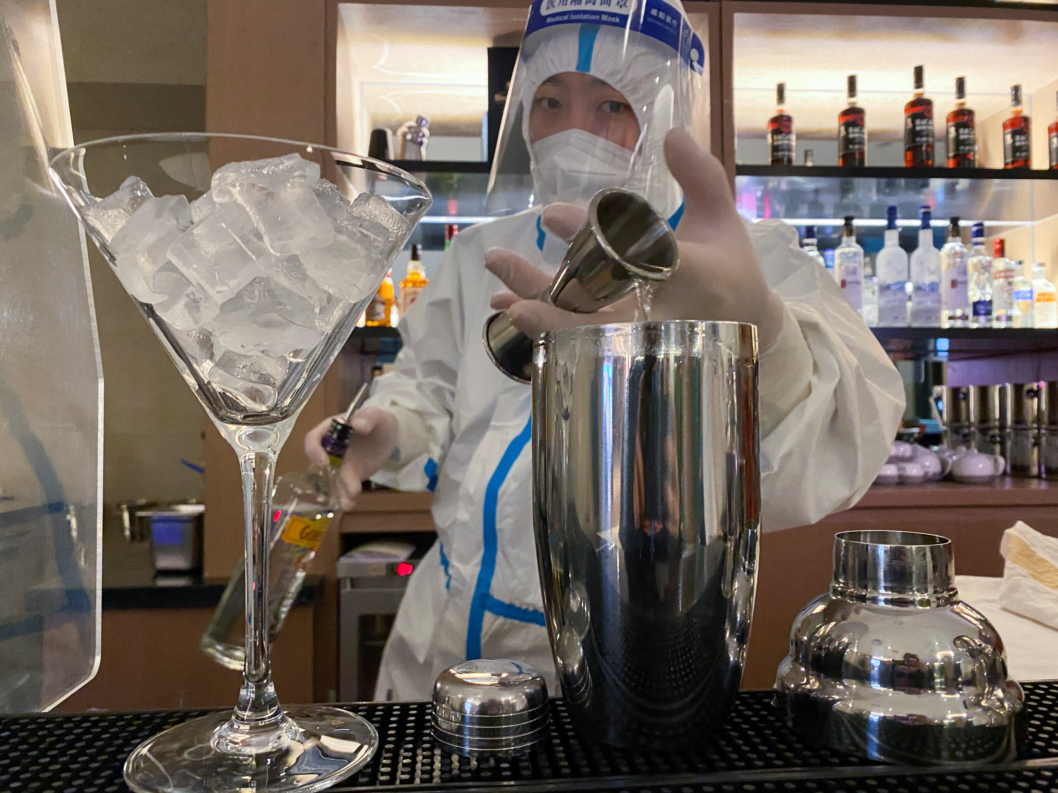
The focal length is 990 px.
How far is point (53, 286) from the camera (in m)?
0.873
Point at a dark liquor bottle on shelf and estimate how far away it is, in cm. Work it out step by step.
Location: (918, 127)
Edges: (917, 167), (919, 66)
Span in pixels = sqrt((919 - 917)^2 + (167 - 66)^2) = 101 px
Actual span ≈ 25.6 cm
Depth = focal length * actual span / span in pixels = 990 * 25.6 / 101 = 250.9 cm
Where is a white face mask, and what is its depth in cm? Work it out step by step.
Location: (578, 166)
Edges: (535, 170), (631, 161)
Span in pixels = sqrt((631 - 535)^2 + (170 - 161)^2) = 96 px
Actual span ≈ 13.2 cm
Depth = focal length * actual span / span in pixels = 990 * 13.2 / 96 = 136.1 cm
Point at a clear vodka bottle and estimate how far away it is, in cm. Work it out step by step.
Location: (926, 275)
Edges: (925, 206), (926, 327)
Span in pixels = sqrt((926 - 925)^2 + (327 - 206)^2) = 121 px
Actual span ≈ 29.8 cm
Depth = focal length * actual span / span in pixels = 990 * 29.8 / 121 = 243.8 cm
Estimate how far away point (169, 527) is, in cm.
205.9
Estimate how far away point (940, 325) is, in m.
2.435
